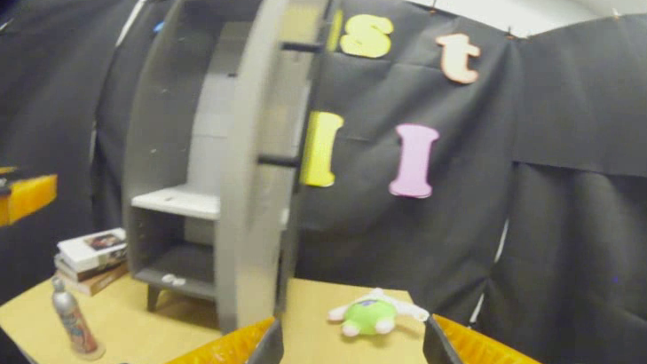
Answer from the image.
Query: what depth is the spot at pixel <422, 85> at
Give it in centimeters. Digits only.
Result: 99.8
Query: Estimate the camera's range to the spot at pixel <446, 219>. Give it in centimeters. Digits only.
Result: 100.1
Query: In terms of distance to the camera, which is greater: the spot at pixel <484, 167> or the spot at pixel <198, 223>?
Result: spot at pixel <484, 167>
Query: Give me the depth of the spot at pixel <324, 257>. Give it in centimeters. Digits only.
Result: 103.6
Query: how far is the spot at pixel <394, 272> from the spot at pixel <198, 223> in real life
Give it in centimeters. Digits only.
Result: 74.6
